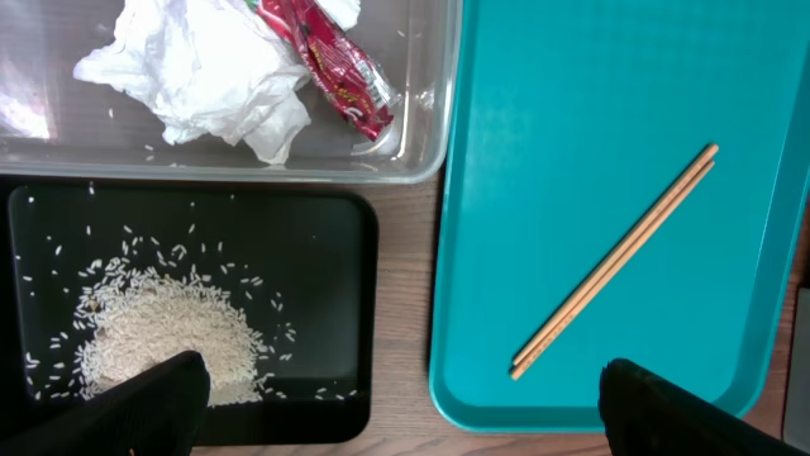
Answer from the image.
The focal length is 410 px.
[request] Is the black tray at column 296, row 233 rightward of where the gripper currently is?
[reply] no
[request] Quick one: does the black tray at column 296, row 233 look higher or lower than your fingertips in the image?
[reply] higher
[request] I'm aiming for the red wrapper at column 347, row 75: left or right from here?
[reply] left
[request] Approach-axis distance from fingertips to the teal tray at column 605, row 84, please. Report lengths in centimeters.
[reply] ~26.3 centimeters
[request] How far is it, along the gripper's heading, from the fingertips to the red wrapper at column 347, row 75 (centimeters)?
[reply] ~21.2 centimeters
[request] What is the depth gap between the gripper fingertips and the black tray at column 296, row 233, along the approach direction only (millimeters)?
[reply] ~207 millimeters
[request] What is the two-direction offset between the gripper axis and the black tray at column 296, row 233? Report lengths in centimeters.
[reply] 8.2 centimeters to the left; 6.7 centimeters down
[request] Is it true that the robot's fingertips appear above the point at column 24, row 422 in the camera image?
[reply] yes
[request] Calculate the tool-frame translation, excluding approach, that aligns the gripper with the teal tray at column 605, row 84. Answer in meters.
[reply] 0.154 meters to the right; 0.034 meters up
